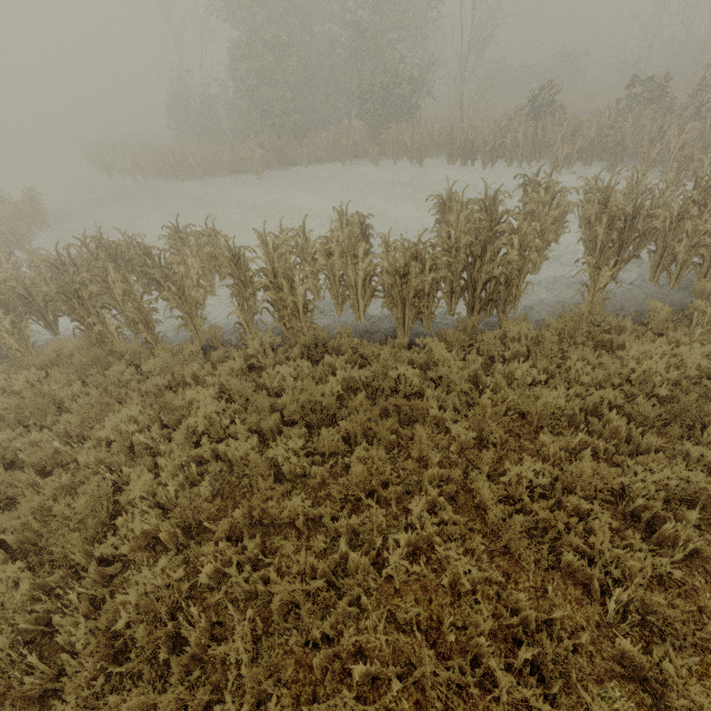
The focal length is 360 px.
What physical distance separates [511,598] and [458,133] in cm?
1980

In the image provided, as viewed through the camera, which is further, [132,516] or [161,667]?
[132,516]

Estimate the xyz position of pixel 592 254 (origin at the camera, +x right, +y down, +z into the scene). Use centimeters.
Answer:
(584, -248, 876)

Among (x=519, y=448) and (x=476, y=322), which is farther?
(x=476, y=322)

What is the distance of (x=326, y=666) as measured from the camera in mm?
3344

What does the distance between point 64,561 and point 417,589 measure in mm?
3929

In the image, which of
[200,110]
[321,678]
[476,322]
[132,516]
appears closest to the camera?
[321,678]

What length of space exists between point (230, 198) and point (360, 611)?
780 inches

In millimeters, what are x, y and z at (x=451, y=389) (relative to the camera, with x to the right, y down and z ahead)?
(1471, 519, 5441)

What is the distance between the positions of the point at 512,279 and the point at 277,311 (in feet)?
14.4

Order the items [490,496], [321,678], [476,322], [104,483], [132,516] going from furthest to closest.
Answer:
1. [476,322]
2. [104,483]
3. [132,516]
4. [490,496]
5. [321,678]

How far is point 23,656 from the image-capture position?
369 cm

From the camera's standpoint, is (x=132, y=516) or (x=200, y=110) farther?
(x=200, y=110)

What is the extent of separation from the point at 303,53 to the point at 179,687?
2984 centimetres

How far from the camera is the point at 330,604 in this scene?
3.62 meters

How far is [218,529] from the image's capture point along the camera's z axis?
4188 millimetres

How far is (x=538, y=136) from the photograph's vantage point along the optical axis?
15734 mm

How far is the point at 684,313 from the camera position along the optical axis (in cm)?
673

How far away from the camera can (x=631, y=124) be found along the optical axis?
14016mm

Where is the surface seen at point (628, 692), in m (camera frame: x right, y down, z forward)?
(2.28, 2.82, 2.98)

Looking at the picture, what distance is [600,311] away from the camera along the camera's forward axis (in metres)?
6.07

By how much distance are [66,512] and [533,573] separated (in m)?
5.51
